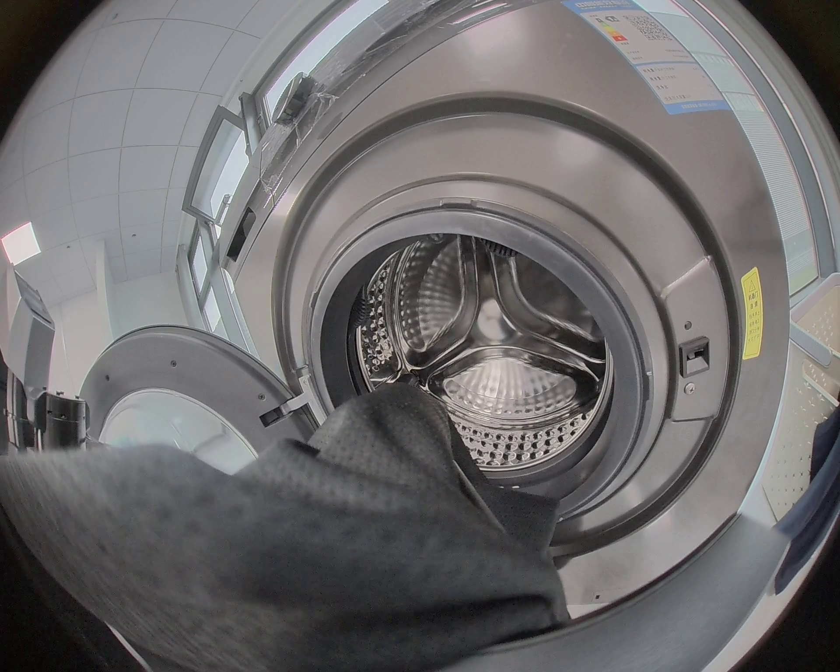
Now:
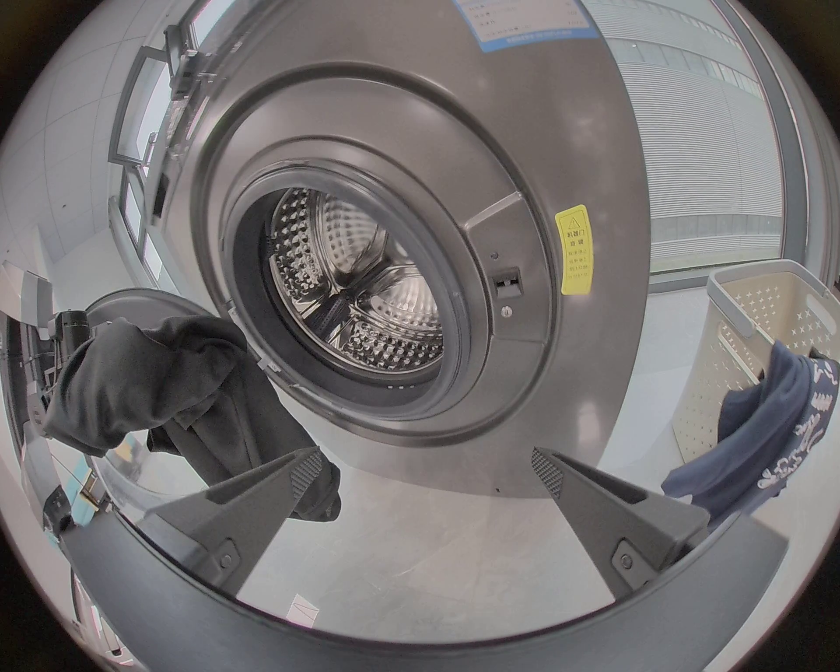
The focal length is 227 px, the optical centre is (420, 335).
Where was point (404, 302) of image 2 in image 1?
[485, 388]
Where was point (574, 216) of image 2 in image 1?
[751, 279]
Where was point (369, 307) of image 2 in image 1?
[442, 391]
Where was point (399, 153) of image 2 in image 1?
[593, 205]
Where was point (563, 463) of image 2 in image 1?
on the gripper
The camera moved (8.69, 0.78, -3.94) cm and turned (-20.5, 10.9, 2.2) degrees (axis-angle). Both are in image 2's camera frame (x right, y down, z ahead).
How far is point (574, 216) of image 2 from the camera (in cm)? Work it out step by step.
Same point in image 1: (751, 279)
Lens distortion: too large to triangulate
Depth by eye: about 10.2 cm
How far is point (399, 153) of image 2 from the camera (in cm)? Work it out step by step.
Same point in image 1: (593, 205)
Lens distortion: too large to triangulate
Depth by eye: about 11.8 cm
